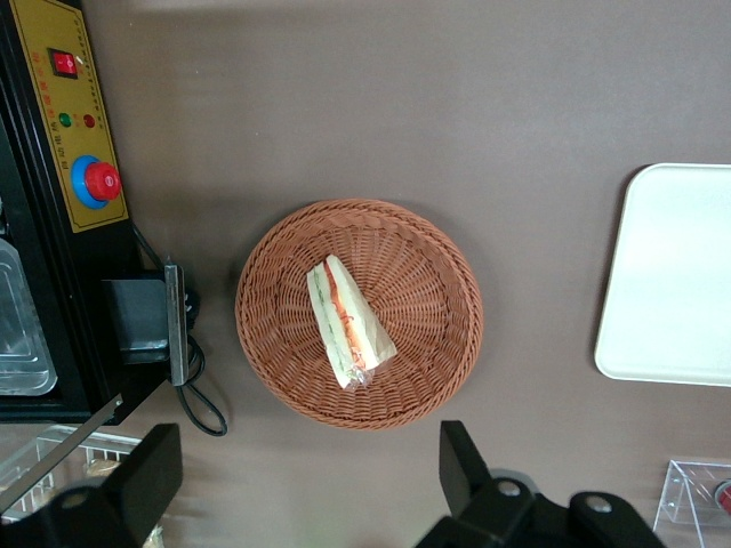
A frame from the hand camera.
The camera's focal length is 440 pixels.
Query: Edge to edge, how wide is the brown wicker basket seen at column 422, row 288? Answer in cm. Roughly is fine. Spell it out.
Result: Twenty-nine centimetres
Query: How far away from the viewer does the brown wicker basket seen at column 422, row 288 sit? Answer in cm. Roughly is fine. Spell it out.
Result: Fifty-four centimetres
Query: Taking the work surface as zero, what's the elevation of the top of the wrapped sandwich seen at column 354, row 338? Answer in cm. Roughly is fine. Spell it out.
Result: Thirteen centimetres
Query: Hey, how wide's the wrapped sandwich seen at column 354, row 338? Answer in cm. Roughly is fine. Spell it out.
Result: Six centimetres
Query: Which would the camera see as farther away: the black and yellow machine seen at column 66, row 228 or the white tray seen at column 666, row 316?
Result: The white tray
